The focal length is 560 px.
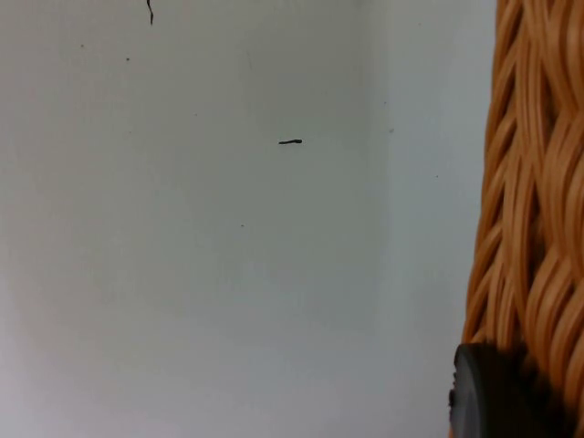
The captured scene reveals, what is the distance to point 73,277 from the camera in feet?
0.983

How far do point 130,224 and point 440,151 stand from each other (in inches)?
7.92

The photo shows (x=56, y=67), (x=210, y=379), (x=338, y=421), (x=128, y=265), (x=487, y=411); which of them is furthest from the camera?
(x=338, y=421)

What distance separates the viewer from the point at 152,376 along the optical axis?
1.073 ft

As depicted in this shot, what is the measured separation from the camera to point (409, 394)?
0.400 m

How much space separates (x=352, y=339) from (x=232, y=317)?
87 mm

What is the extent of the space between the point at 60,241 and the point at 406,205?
21.0cm

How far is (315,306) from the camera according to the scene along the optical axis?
1.173ft

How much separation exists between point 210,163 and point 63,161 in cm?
7.5

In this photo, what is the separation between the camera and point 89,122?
0.287m

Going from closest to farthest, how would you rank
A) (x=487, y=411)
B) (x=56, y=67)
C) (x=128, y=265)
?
(x=487, y=411)
(x=56, y=67)
(x=128, y=265)

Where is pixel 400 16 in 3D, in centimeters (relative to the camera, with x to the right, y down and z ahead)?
(6.2, -12.7, 33.7)

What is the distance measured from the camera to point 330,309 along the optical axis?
1.188 ft

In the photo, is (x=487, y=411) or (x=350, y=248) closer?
(x=487, y=411)

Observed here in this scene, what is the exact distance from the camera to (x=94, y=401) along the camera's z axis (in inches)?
12.50

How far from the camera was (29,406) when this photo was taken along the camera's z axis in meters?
0.305

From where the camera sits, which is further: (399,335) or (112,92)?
(399,335)

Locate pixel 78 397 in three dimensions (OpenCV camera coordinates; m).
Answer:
(-0.121, 0.094, 0.314)

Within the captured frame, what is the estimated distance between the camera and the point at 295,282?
0.349 meters

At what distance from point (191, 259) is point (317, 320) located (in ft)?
0.306

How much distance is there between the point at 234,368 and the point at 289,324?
0.142ft

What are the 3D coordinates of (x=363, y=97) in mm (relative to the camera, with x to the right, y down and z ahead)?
(41, -80, 339)
